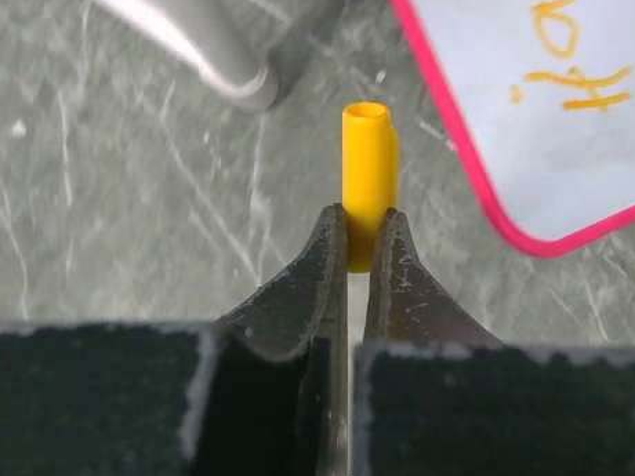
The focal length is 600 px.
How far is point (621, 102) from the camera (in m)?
0.27
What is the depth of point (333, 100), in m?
0.41
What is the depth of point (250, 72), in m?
0.36
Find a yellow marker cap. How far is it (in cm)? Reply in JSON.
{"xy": [370, 156], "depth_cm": 13.7}
